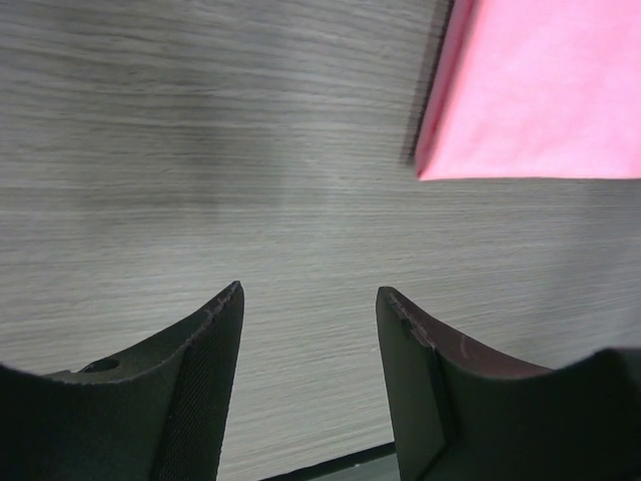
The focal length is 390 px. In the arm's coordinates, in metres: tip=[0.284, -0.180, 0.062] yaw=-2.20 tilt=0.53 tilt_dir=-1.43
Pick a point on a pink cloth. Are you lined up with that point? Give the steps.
Pink cloth: pixel (539, 97)
Where the gripper would land: (274, 234)
Error right in the picture ≈ 0.141 m
Error up in the picture ≈ 0.057 m
Picture right, in the arm's axes = (cos(yaw), sin(yaw)) = (cos(-2.20), sin(-2.20)) = (-0.589, -0.808)
Picture up, in the arm's axes = (-sin(yaw), cos(yaw)) = (0.808, -0.589)
Move = error right · picture right + error up · picture up = 0.141 · (-0.589, -0.808) + 0.057 · (0.808, -0.589) = (-0.037, -0.148) m
Goal = tip + move = (0.284, -0.180) + (-0.037, -0.148) = (0.247, -0.328) m
Length of the move = √((-0.037)² + (-0.148)²) = 0.153 m
Lined up (within 0.02 m)? 0.153 ≥ 0.02, so no
